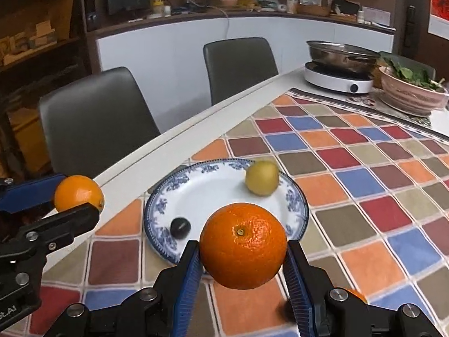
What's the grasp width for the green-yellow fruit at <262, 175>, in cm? approximately 5 centimetres
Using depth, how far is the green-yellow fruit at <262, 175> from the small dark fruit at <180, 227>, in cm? approximately 13 centimetres
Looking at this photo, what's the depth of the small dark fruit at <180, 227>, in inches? approximately 11 inches
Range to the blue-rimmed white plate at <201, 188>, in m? approximately 0.38 metres
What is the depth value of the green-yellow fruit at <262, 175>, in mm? approximately 336 millimetres
